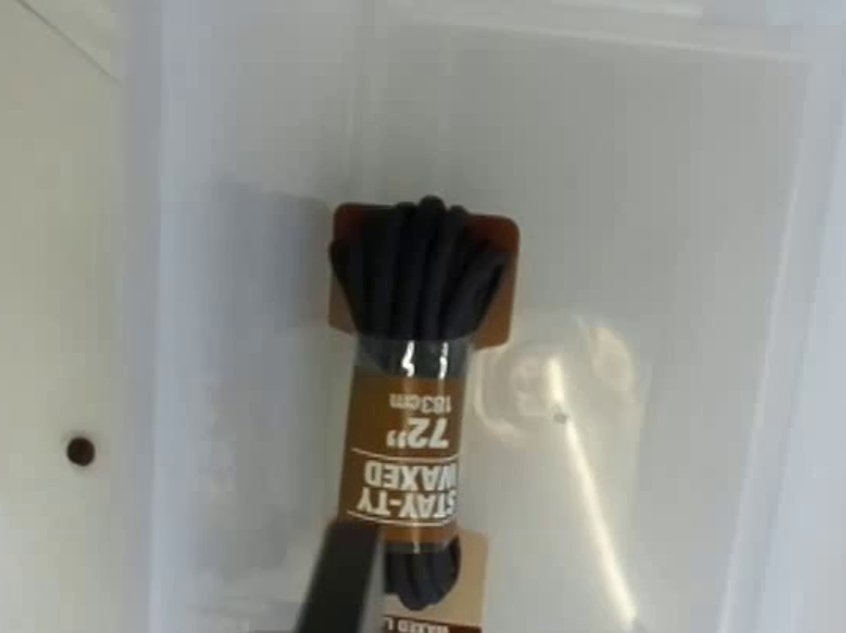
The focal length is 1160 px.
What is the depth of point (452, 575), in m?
0.309
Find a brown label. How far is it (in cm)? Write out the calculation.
Location: (396, 490)
Opposite edges: (396, 541), (407, 378)
Span in pixels = √((407 − 396)² + (541 − 378)²) = 163 px
Actual span ≈ 4.3 cm
Depth = focal length × actual span ÷ span in pixels = 1160 × 4.3 ÷ 163 = 30.6 cm
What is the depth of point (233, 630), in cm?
35.0
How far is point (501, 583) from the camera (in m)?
0.340
